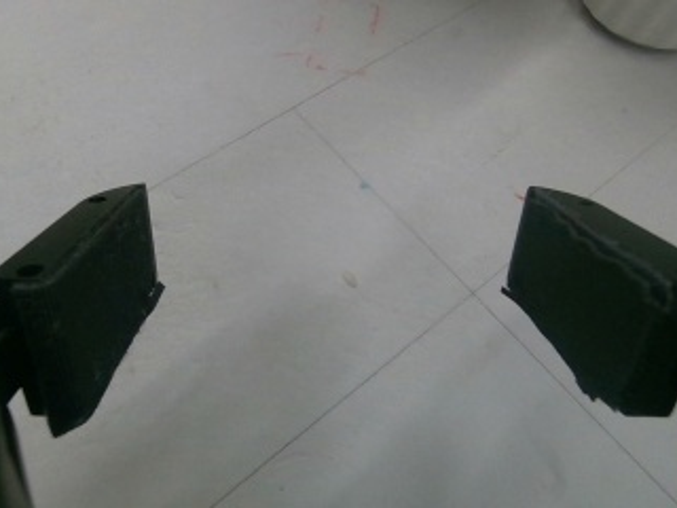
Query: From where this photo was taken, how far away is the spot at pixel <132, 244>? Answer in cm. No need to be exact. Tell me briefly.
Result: Around 9 cm.
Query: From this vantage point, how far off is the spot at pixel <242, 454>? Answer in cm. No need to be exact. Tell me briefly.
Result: Close to 12 cm.
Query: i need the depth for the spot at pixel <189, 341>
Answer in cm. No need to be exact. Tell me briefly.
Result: 13 cm or so.
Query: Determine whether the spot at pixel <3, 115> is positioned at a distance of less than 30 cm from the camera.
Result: Yes.
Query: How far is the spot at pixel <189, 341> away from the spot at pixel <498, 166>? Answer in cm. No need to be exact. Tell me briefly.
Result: 12 cm
